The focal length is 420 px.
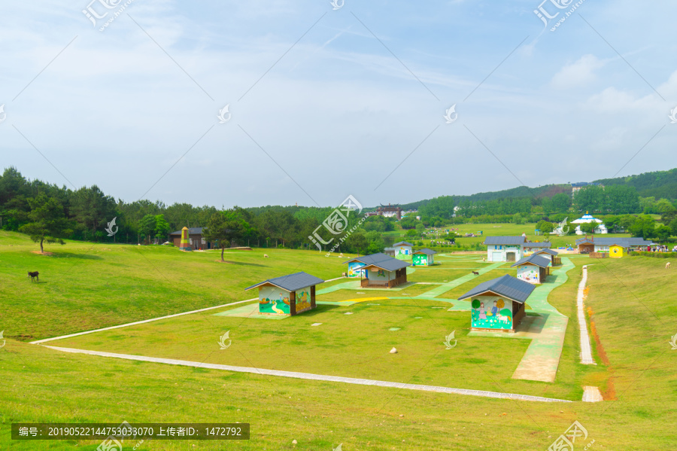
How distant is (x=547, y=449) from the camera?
12.1 meters

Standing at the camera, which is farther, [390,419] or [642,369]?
[642,369]

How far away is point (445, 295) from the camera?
50906mm

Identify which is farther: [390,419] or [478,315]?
[478,315]

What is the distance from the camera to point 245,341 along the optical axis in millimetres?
31375

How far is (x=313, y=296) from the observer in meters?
45.2

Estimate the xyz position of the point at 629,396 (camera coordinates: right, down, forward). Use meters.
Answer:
(12.90, 7.58, 18.70)

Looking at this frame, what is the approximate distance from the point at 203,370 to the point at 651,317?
106 feet

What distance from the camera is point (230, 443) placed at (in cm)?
1145

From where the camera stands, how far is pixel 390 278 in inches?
2359

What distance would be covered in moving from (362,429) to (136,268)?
49655 millimetres

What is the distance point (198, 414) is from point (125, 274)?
4251 cm

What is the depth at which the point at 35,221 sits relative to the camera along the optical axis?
49.8 metres

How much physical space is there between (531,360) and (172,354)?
2271 centimetres

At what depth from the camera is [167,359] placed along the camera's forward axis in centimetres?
2639

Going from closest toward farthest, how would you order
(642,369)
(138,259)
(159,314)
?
(642,369) < (159,314) < (138,259)

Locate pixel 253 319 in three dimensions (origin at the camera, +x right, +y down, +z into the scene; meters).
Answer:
(-7.90, 8.78, 39.34)

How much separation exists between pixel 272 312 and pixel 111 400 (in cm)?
2691

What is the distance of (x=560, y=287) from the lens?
55188 mm

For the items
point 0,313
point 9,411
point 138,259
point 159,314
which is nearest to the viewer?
point 9,411

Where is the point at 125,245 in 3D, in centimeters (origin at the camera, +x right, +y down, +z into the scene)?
(-3548, 338, 7012)

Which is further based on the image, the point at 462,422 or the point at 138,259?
the point at 138,259

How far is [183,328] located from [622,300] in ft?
135
